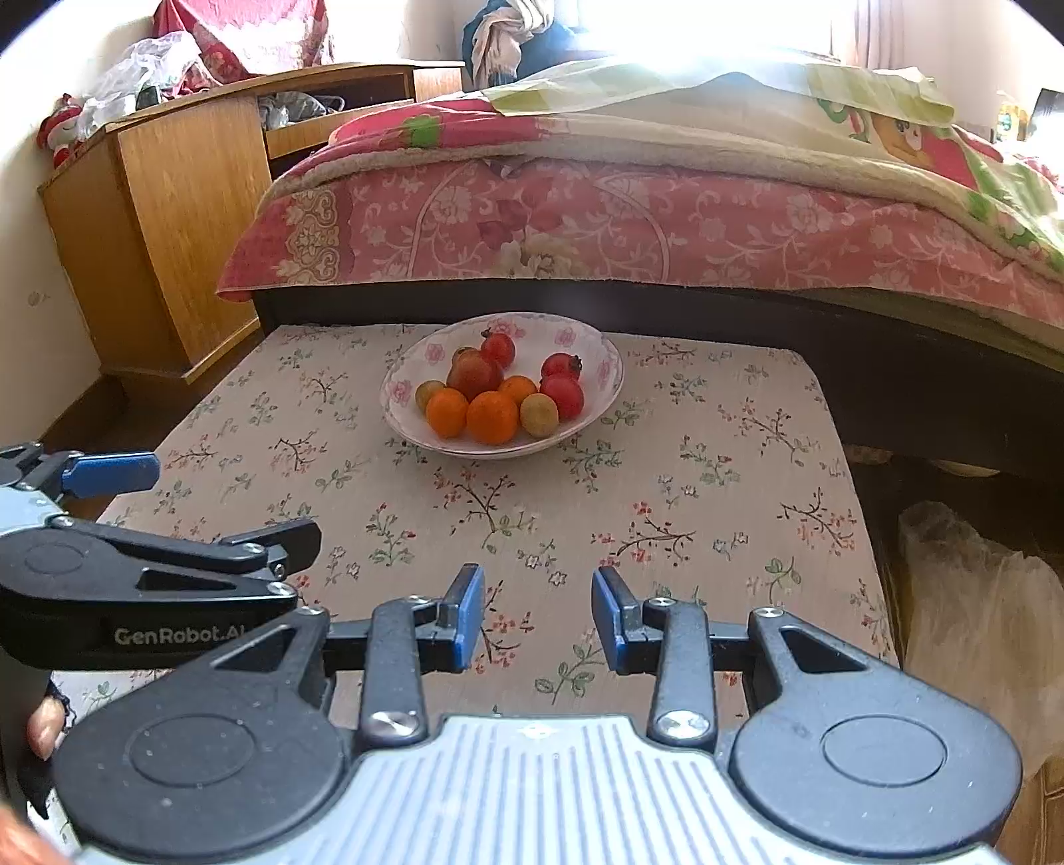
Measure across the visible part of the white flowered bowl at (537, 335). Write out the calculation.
Physical size ≈ 17.7 cm
Edges: (383, 409), (621, 361)
Size in the image = √((621 - 383)² + (409 - 361)²) = 243 px
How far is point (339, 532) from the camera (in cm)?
30.3
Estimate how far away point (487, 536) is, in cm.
29.5
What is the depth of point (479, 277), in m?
0.44
